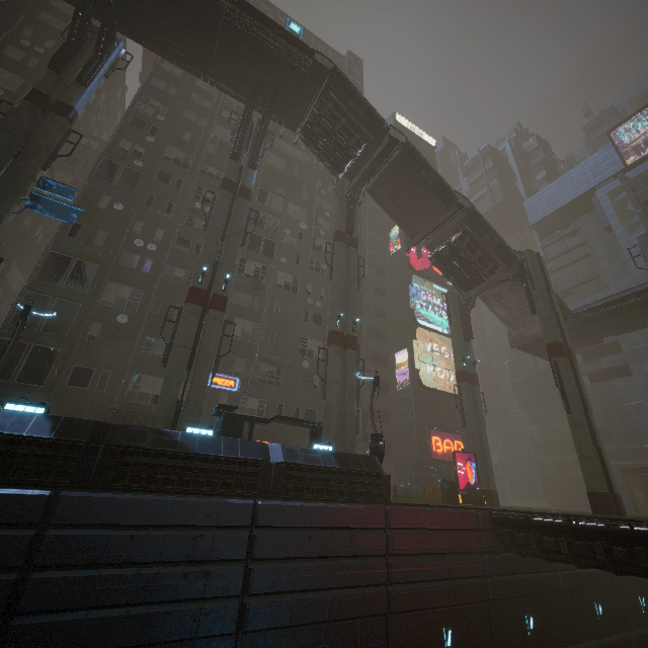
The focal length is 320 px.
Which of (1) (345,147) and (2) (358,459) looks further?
(1) (345,147)

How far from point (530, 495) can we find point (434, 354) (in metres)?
32.5

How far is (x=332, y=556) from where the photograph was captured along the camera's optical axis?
12336mm

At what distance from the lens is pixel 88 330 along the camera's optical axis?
20.9 meters

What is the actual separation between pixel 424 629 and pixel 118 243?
2871 cm

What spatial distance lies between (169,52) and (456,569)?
1365 inches

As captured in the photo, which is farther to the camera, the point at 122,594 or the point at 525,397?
the point at 525,397

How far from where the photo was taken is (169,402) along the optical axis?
50.8 ft

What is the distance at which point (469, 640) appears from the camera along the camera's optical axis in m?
14.0

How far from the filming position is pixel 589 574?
19203 mm

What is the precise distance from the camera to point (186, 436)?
1231 centimetres

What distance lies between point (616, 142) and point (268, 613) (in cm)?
6139

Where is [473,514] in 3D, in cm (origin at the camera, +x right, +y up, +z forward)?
(761, -972, 1650)

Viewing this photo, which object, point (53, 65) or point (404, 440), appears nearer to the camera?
point (53, 65)

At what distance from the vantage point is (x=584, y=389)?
21.1 metres

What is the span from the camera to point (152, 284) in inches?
946

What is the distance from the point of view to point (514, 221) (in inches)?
2510

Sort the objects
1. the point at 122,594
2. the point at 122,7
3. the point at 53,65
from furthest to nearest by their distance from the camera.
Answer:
the point at 122,7
the point at 53,65
the point at 122,594

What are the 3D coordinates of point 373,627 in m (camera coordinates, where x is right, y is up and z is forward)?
(1.86, -11.50, 12.29)

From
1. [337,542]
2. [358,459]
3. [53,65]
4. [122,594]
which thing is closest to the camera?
[122,594]

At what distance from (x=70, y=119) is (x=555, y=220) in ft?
189

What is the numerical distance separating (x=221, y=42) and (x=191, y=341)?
65.4 feet

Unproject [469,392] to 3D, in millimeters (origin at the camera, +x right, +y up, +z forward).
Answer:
(12010, -5649, 26781)
